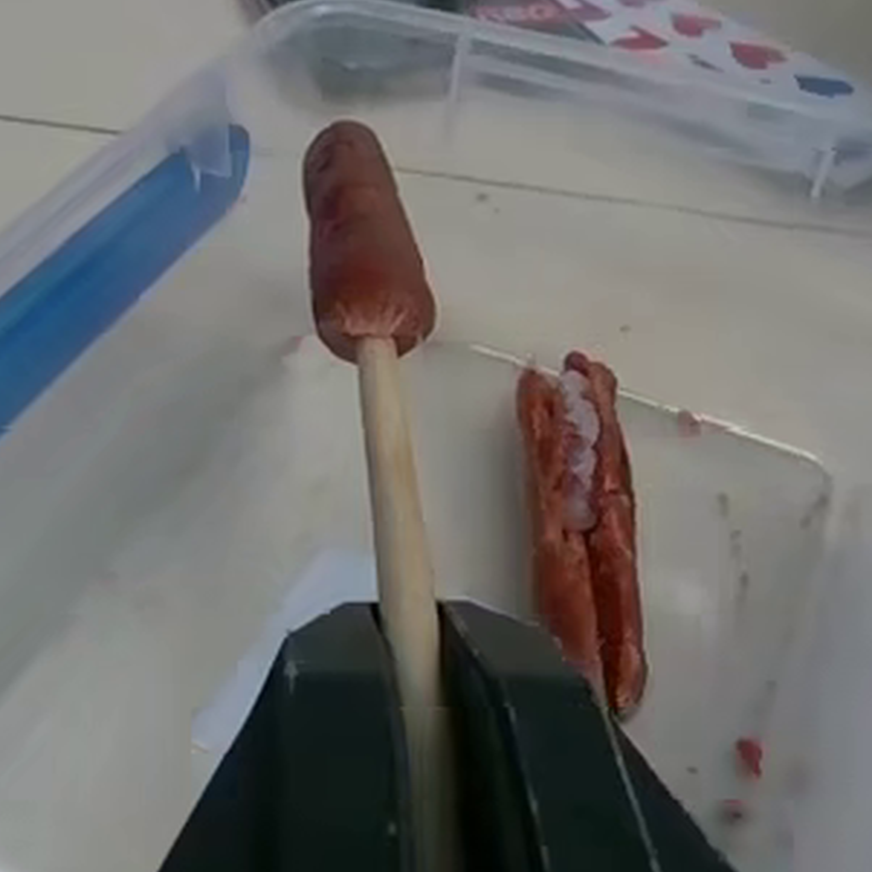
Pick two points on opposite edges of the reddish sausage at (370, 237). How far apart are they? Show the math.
Physical span ~ 1.5 cm
Opposite edges: (308, 253), (409, 228)
Apparent span = sqrt((409 - 308)**2 + (253 - 228)**2) = 104 px
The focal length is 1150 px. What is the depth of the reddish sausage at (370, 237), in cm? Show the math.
Depth = focal length * physical span / apparent span = 1150 * 1.5 / 104 = 16.6 cm
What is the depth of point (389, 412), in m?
0.131
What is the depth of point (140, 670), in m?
0.189
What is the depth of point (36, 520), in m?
0.208
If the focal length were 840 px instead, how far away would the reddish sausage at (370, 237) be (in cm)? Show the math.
Depth = focal length * physical span / apparent span = 840 * 1.5 / 104 = 12.1 cm
